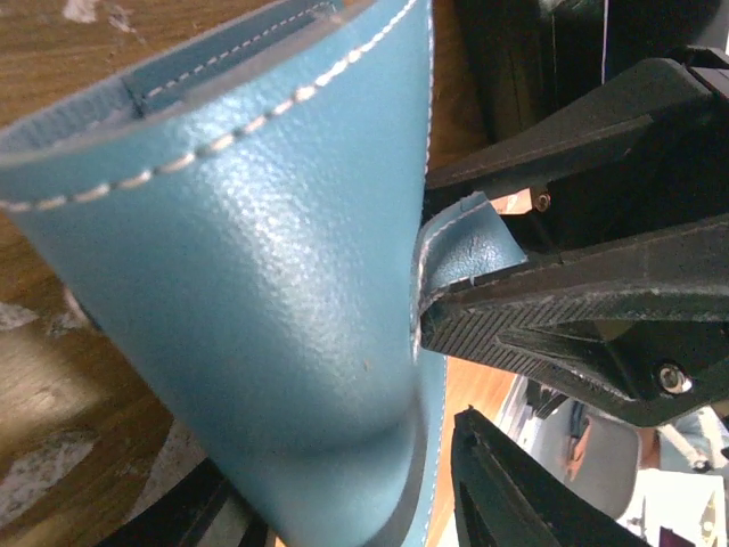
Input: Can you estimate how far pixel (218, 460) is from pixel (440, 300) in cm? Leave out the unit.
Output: 4.8
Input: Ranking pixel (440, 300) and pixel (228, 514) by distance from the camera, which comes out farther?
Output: pixel (440, 300)
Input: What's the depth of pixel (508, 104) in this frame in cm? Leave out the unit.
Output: 15.2
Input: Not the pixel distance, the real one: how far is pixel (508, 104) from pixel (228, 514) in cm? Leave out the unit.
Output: 14.5
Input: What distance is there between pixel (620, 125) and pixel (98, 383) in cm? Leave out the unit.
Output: 11.5
